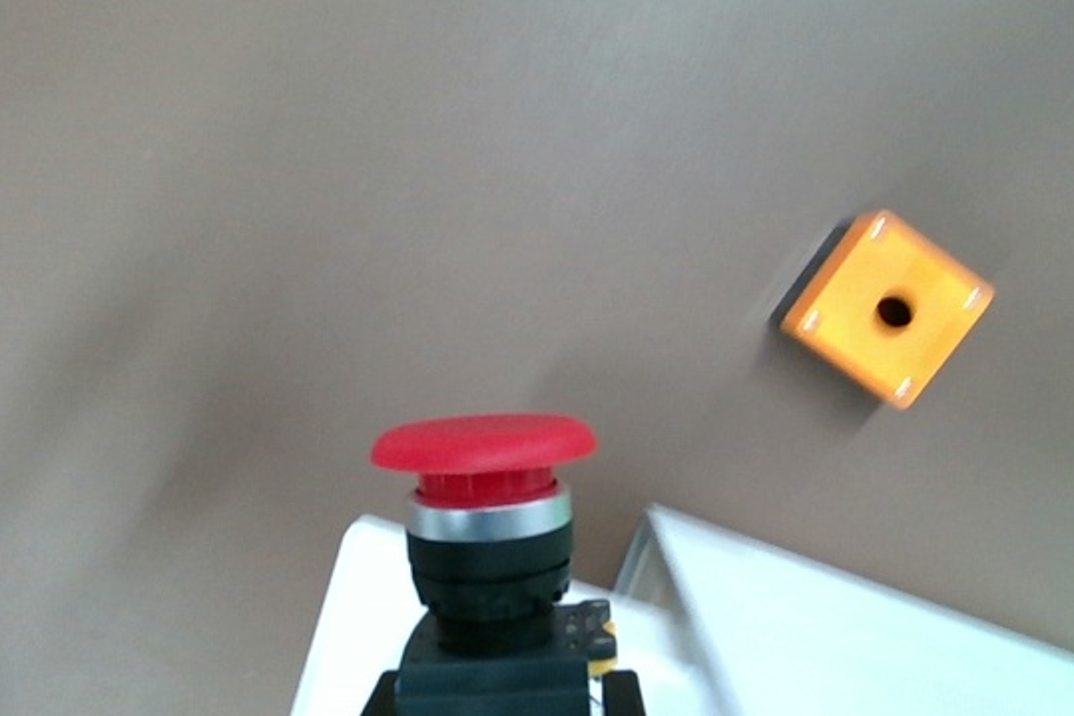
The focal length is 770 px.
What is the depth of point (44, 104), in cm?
45.7
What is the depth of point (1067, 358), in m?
0.48
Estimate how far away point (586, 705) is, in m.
0.13
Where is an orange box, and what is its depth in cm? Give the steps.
Position in the image: (887, 306)
Edge pixels: (823, 261), (951, 354)
Size in the image = sqrt((951 - 823)**2 + (354 - 261)**2) = 158 px
True size ~ 8.4 cm
Distance from the camera = focal length * true size / size in the image = 770 * 8.4 / 158 = 40.9 cm
